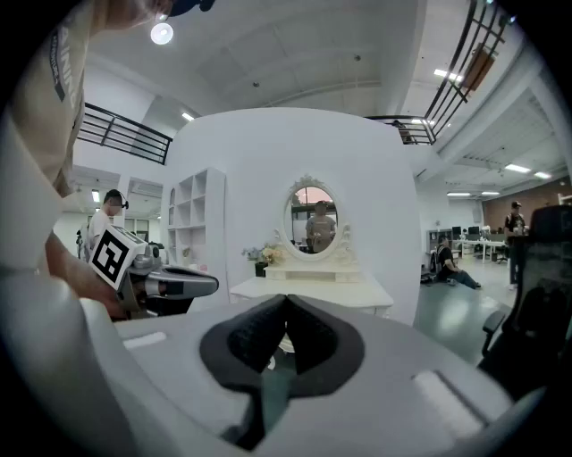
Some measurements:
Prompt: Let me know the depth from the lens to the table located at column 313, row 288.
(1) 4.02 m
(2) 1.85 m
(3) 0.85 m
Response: 3

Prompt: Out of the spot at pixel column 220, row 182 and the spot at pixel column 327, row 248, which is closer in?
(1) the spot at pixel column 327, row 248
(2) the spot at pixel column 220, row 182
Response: 1

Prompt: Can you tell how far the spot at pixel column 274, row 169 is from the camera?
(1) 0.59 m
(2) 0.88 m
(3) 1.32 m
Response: 3

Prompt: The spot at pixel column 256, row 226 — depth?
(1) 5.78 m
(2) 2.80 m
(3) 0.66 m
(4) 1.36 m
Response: 4

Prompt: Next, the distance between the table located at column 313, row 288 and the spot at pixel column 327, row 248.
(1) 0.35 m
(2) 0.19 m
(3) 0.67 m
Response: 1

